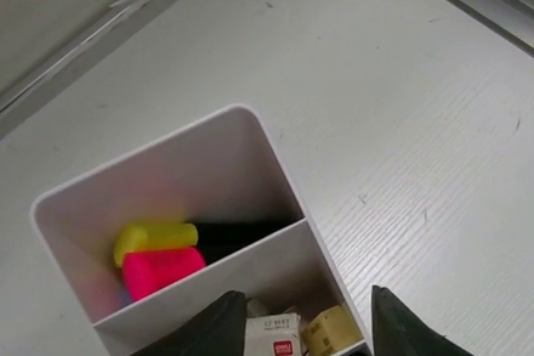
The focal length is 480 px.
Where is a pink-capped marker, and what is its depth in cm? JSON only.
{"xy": [148, 270], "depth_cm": 20.5}
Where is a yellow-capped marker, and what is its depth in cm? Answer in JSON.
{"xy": [141, 235], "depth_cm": 21.4}
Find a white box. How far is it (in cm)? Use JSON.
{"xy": [216, 170], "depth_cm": 21.4}
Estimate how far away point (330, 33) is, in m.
0.362
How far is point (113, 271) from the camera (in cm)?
22.3
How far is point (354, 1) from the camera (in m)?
0.370
